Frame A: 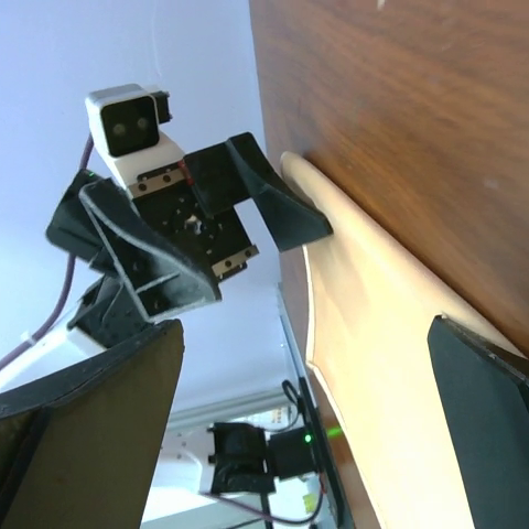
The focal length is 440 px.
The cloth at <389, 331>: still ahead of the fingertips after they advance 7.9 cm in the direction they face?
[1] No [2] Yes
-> 1
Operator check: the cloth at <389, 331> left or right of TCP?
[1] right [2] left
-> 1
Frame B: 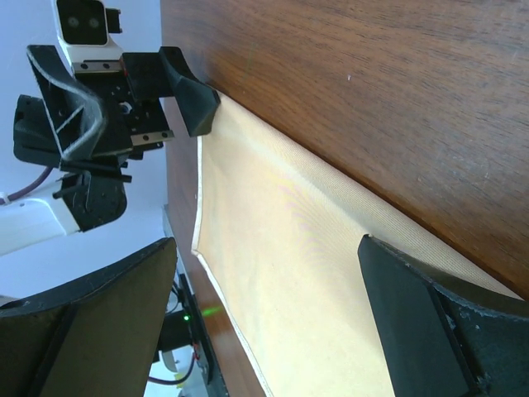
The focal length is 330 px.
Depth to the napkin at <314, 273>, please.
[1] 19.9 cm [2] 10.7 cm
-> 1
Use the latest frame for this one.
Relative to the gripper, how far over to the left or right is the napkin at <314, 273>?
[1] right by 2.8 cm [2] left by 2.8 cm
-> 1
